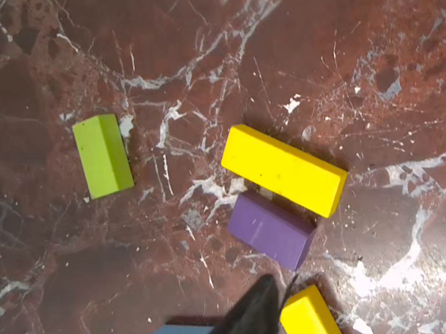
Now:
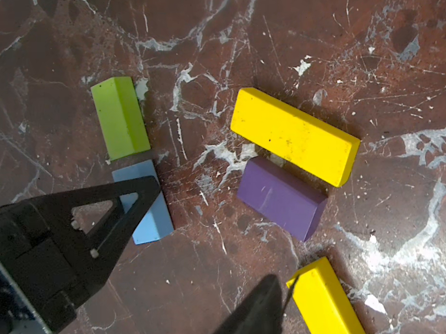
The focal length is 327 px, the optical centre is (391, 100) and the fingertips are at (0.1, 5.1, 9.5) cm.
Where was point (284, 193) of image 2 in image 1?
[274, 225]
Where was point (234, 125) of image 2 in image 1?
[224, 161]
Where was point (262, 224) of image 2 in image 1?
[251, 256]
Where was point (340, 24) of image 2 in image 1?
[328, 66]
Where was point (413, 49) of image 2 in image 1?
[395, 89]
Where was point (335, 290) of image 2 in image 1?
[324, 316]
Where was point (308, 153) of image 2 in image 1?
[298, 186]
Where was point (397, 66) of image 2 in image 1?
[381, 104]
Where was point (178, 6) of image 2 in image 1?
[167, 46]
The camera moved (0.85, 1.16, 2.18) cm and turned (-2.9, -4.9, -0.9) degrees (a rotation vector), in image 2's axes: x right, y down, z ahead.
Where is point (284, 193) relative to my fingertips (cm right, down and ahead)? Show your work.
In image 1: (274, 225)
Lens distortion: small
Without the rotation = (274, 225) rotated by (2.9, 4.9, 0.9) degrees = (305, 202)
Parallax in x = 305 - 284 = 21 px
Pixels from centre = 305 - 391 = -86 px
Depth = (focal length * move right - pixels from centre * move ahead) / parallax = (327 * 0.85 - (-86) * 2.18) / 21 = (277.95 - (-187.48)) / 21 = 465.43 / 21 = 22.2 cm
Right of the camera ≈ -7.2 cm
Down from the camera ≈ 5.8 cm
From the fingertips = (right, down, depth) - fingertips = (-7.2, 5.8, 22.2) - (0.1, 5.1, 9.5) = (-7.3, 0.7, 12.7) cm
Between the fingers? no
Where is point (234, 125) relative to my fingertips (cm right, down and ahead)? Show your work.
In image 1: (224, 161)
Lens distortion: small
Without the rotation = (224, 161) rotated by (2.9, 4.9, 0.9) degrees = (258, 140)
Parallax in x = 258 - 234 = 24 px
Pixels from centre = 258 - 391 = -133 px
Depth = (focal length * move right - pixels from centre * move ahead) / parallax = (327 * 0.85 - (-133) * 2.18) / 24 = (277.95 - (-289.94)) / 24 = 567.89 / 24 = 23.7 cm
Right of the camera = (x - centre x) * depth / focal length = (234 - 391) * 23.7 / 327 = -11.4 cm
Down from the camera = (y - centre y) * depth / focal length = (125 - 100) * 23.7 / 327 = 1.8 cm
From the fingertips = (right, down, depth) - fingertips = (-11.4, 1.8, 23.7) - (0.1, 5.1, 9.5) = (-11.5, -3.3, 14.2) cm
Between the fingers? no
